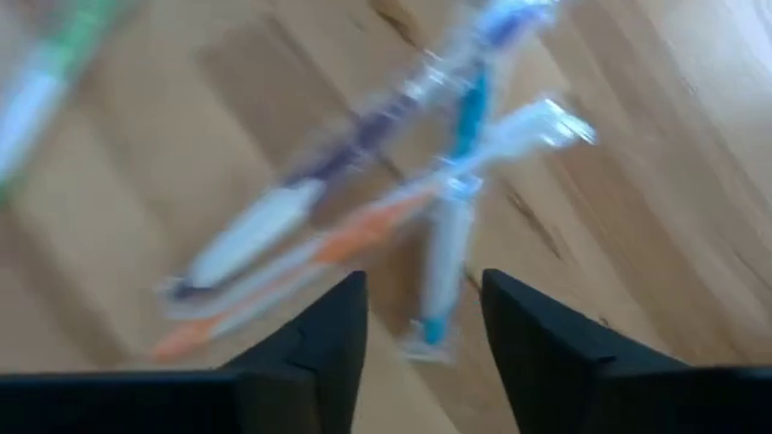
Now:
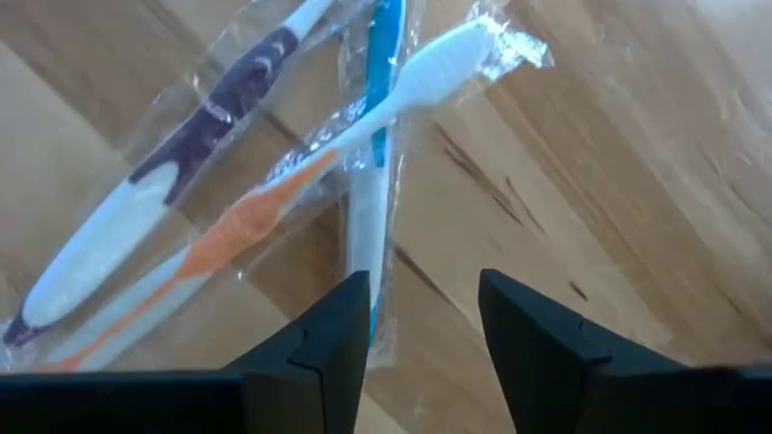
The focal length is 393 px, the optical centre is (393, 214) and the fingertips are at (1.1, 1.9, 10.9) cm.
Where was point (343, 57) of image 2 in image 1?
[443, 120]
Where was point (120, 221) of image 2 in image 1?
[276, 214]
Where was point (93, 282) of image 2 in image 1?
[242, 259]
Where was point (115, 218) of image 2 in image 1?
[273, 212]
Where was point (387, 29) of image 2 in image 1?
[477, 103]
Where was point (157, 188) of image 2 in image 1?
[306, 195]
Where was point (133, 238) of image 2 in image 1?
[275, 231]
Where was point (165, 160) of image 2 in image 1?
[311, 176]
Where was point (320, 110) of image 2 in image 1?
[421, 155]
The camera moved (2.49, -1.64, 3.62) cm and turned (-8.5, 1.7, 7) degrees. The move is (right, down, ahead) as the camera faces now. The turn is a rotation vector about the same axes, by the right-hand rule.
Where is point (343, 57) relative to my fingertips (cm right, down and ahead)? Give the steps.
In image 1: (443, 120)
Lens distortion: small
With the camera's turn undone = (443, 120) rotated by (8.5, -1.7, -7) degrees = (417, 51)
Shift in x = 417 - 343 = 74 px
Pixels from centre = 417 - 393 = 24 px
Depth = (focal length * move right - pixels from centre * move ahead) / shift = (393 * 2.49 - 24 * 3.62) / 74 = (978.57 - 86.88) / 74 = 891.69 / 74 = 12.0 cm
Right of the camera = (x - centre x) * depth / focal length = (343 - 393) * 12.0 / 393 = -1.5 cm
Down from the camera = (y - centre y) * depth / focal length = (57 - 214) * 12.0 / 393 = -4.8 cm
From the fingertips = (right, down, depth) - fingertips = (-1.5, -4.8, 12.0) - (1.1, 1.9, 10.9) = (-2.6, -6.7, 1.1) cm
Between the fingers? no
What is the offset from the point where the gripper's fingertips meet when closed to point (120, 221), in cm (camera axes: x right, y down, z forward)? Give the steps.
In image 1: (276, 214)
Lens distortion: small
With the camera's turn undone = (276, 214) rotated by (8.5, -1.7, -7) degrees = (259, 170)
Shift in x = 259 - 120 = 139 px
Pixels from centre = 259 - 393 = -134 px
Depth = (focal length * move right - pixels from centre * move ahead) / shift = (393 * 2.49 - (-134) * 3.62) / 139 = (978.57 - (-485.08)) / 139 = 1463.65 / 139 = 10.5 cm
Right of the camera = (x - centre x) * depth / focal length = (120 - 393) * 10.5 / 393 = -7.3 cm
Down from the camera = (y - centre y) * depth / focal length = (221 - 214) * 10.5 / 393 = 0.2 cm
From the fingertips = (right, down, depth) - fingertips = (-7.3, 0.2, 10.5) - (1.1, 1.9, 10.9) = (-8.4, -1.7, -0.4) cm
Between the fingers? no
